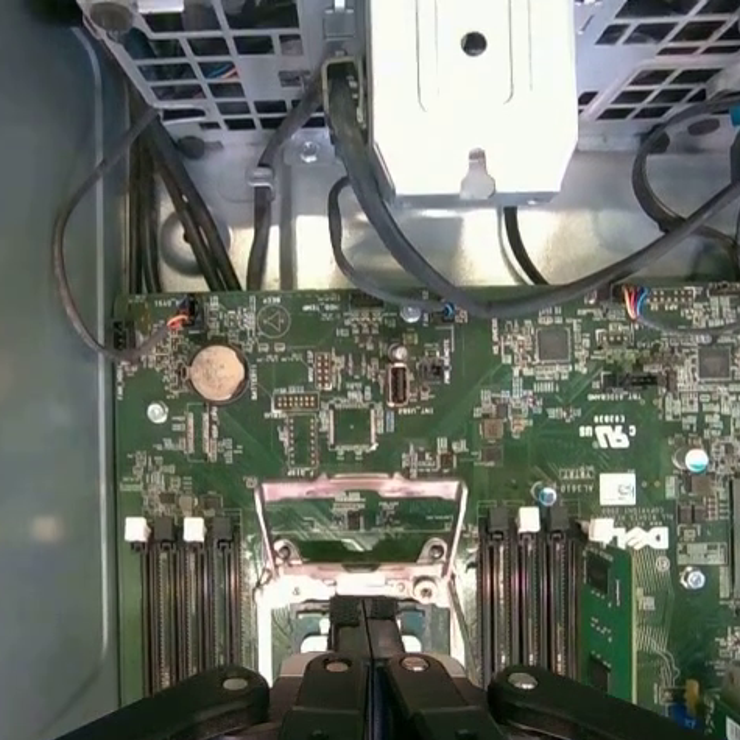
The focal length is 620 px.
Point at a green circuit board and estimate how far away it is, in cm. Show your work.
Position in the image: (351, 429)
Edge pixels: (117, 496), (731, 504)
Apparent size = sqrt((731 - 117)^2 + (504 - 496)^2) = 614 px
Actual size ≈ 22.5 cm
Depth = focal length * actual size / apparent size = 620 * 22.5 / 614 = 22.7 cm
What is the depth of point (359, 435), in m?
0.23
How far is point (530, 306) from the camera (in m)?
0.22
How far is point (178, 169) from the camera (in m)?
0.23
